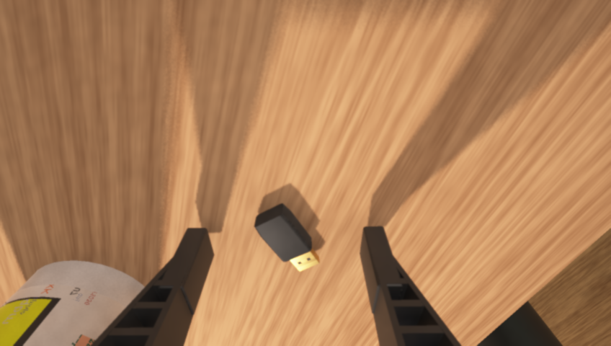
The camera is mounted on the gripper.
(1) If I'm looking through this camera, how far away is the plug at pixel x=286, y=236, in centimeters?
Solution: 12.9 centimeters
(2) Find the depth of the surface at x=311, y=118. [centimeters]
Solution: 11.0 centimeters
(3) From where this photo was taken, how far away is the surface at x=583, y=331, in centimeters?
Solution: 42.3 centimeters
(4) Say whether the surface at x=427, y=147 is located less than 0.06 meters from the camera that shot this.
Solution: no
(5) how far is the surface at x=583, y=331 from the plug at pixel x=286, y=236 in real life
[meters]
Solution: 0.562 meters
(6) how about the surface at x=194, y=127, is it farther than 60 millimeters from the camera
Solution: yes
